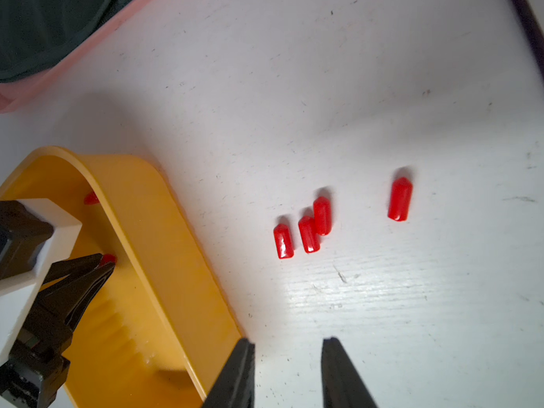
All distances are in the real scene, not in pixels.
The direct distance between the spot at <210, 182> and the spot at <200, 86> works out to 0.067 metres.
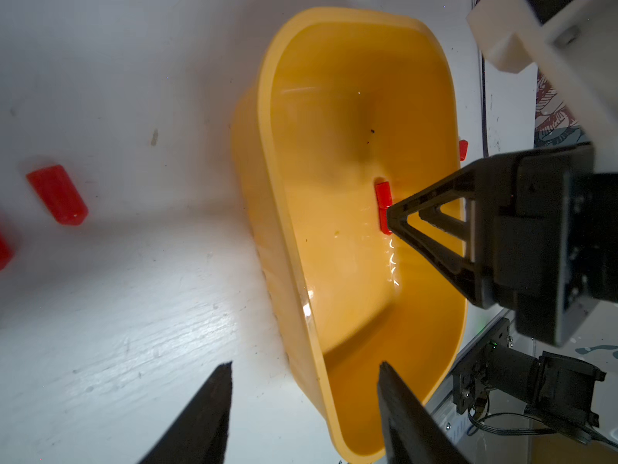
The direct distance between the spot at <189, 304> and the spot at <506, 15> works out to 0.191 metres.
